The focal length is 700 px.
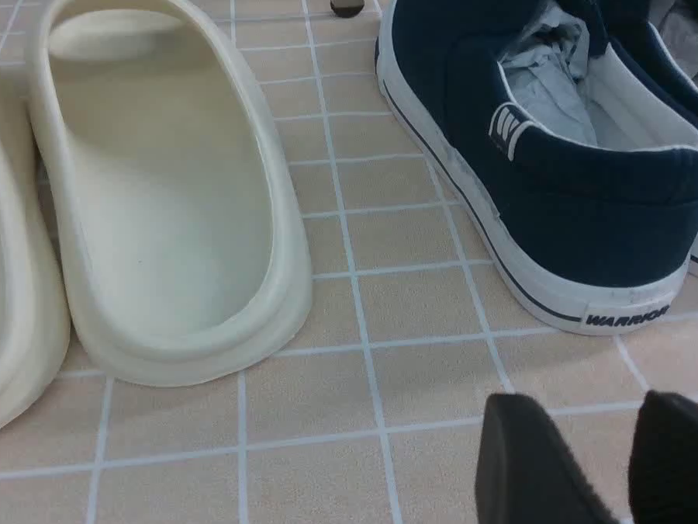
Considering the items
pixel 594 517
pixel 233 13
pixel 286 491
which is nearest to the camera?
pixel 594 517

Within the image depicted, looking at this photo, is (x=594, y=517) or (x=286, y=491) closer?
(x=594, y=517)

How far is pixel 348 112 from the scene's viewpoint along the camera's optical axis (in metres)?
0.38

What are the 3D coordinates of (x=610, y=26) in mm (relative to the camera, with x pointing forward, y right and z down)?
(324, 117, -105)

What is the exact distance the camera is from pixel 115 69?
1.134 feet

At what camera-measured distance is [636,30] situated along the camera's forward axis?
0.32 meters

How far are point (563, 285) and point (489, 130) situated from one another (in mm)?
66

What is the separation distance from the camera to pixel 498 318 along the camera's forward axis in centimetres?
27.9

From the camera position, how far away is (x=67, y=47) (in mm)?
318

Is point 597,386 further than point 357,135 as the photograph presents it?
No

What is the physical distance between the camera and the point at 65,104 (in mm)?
323

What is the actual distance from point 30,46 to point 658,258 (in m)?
0.26

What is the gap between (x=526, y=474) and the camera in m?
0.09

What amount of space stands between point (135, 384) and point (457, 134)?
0.561ft

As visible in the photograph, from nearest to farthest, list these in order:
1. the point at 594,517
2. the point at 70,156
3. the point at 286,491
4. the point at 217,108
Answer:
the point at 594,517 < the point at 286,491 < the point at 70,156 < the point at 217,108

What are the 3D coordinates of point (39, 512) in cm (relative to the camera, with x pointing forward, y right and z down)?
(21.7, -9.8, 7.9)

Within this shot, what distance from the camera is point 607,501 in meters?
0.23

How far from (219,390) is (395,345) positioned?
68 millimetres

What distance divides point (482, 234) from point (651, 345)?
80mm

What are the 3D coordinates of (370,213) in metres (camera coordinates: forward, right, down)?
(0.323, 0.010, -0.022)

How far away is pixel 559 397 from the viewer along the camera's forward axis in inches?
9.97

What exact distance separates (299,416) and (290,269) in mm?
54
